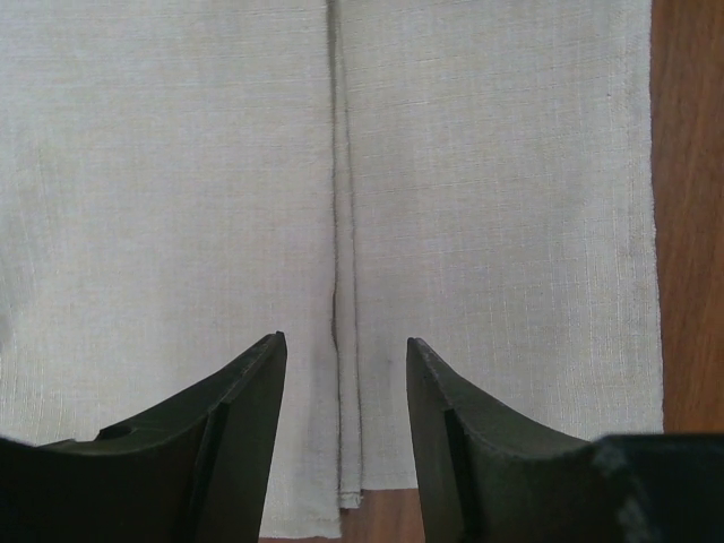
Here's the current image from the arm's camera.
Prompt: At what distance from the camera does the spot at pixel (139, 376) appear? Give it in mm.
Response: 208 mm

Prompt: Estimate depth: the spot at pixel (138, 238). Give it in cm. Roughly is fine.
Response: 20 cm

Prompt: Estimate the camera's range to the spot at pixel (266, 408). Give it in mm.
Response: 119 mm

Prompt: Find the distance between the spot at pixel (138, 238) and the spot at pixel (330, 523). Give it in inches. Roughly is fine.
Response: 6 in

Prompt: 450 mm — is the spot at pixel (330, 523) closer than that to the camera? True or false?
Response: true

